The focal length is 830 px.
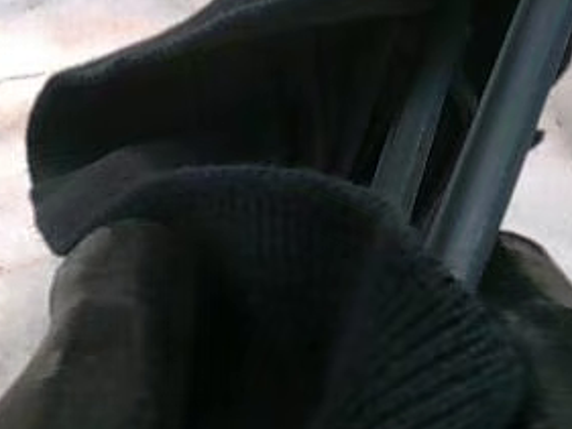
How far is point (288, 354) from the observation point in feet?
0.24

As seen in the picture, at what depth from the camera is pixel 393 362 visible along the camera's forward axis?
6.1cm

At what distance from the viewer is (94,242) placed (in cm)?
8.5

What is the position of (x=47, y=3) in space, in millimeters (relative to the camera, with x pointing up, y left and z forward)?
(222, 250, 859)

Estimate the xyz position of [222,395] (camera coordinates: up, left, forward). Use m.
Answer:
(-0.016, 0.006, 0.072)

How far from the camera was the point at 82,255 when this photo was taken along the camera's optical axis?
0.08 meters

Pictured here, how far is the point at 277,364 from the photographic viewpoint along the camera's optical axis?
7.2 cm

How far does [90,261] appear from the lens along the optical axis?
3.23 inches

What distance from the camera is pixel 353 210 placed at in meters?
0.07

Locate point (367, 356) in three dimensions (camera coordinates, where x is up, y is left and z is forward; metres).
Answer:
(-0.011, -0.006, 0.062)

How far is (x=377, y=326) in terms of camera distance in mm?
63

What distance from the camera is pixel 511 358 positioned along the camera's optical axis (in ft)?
0.20
